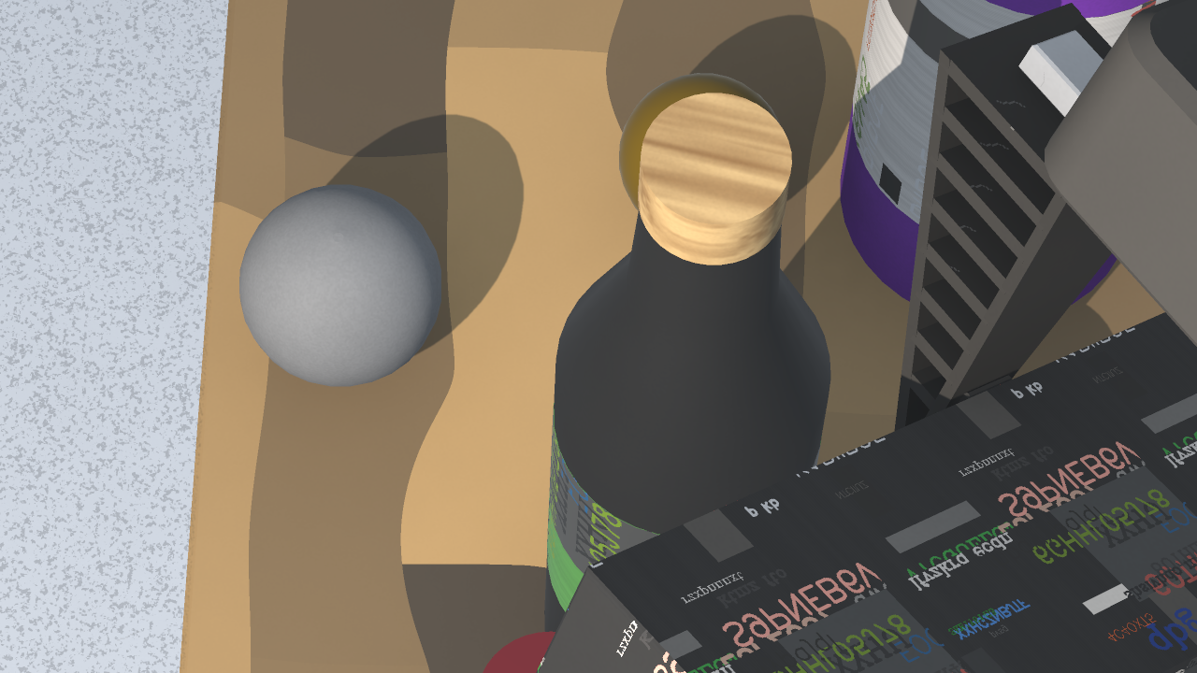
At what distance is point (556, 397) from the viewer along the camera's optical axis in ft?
3.06

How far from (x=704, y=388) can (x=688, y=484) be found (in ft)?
0.09

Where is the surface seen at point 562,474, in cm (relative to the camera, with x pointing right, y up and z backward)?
(-0.8, -3.1, -95.2)

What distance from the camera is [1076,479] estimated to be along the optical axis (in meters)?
0.73

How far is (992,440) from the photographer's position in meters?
0.73

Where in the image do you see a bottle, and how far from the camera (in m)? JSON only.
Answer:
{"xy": [685, 349], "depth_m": 0.888}

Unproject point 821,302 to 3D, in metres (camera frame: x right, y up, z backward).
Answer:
(0.057, 0.009, -1.095)

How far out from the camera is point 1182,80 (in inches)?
25.96

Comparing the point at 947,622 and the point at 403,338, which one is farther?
the point at 403,338

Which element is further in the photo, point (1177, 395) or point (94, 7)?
point (94, 7)

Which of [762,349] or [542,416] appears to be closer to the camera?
[762,349]

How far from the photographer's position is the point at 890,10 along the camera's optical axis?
1.00 metres

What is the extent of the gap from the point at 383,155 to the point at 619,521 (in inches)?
7.93

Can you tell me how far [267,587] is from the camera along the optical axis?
1054 mm

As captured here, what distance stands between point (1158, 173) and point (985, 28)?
1.015ft

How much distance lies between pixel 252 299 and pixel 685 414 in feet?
0.60

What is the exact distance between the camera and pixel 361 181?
1.11 meters

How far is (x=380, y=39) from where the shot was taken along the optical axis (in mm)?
1127
